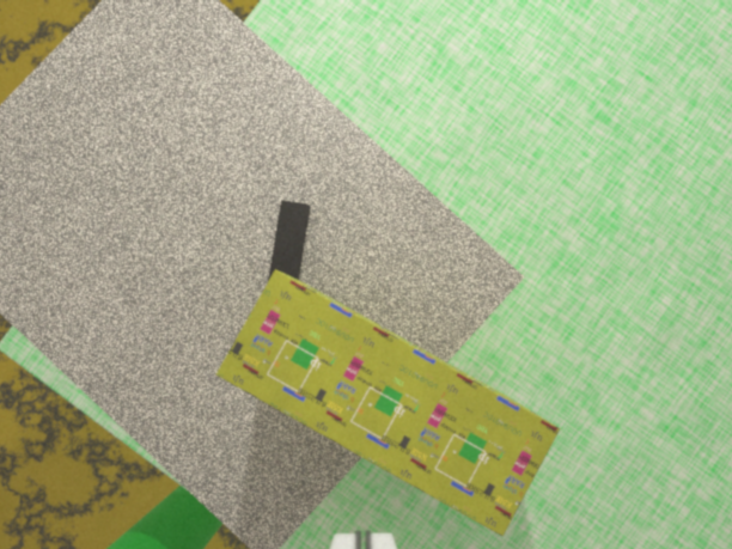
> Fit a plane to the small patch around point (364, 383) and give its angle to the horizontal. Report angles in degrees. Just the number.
0
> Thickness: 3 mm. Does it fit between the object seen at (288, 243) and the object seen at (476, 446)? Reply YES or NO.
YES
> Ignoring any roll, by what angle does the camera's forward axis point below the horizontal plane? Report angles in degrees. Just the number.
86
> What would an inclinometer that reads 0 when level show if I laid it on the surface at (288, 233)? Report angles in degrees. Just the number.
0
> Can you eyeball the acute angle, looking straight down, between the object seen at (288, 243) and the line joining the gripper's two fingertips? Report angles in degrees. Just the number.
81
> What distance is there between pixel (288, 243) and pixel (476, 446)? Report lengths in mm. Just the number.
279
